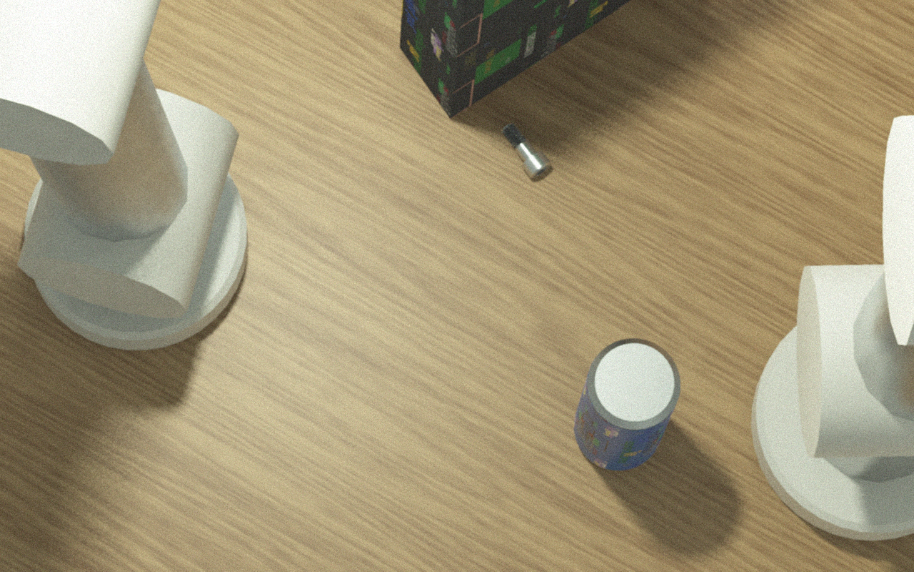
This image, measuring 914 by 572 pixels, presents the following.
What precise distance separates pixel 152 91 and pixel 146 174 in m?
0.07

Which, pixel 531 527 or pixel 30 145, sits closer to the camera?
pixel 30 145

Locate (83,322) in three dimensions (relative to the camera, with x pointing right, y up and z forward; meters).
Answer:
(-0.222, -0.021, 2.239)

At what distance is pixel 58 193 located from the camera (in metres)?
2.06

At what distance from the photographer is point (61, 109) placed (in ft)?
5.98

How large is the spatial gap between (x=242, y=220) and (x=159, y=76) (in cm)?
11.7

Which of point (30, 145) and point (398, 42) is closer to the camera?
point (30, 145)

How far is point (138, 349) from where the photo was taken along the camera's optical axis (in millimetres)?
2264

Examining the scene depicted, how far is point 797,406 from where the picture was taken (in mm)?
2239

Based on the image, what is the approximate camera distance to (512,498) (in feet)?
7.40

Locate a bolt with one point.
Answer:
(526,151)

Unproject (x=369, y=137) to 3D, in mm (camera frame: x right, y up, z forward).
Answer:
(-53, 90, 2305)

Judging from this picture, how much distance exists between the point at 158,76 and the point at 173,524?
0.911ft

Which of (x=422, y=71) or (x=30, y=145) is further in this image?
(x=422, y=71)

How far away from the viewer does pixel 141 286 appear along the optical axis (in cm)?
213.6

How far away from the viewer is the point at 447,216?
90.37 inches

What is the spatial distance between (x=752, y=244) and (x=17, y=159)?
450 millimetres

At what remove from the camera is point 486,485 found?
225.8 centimetres
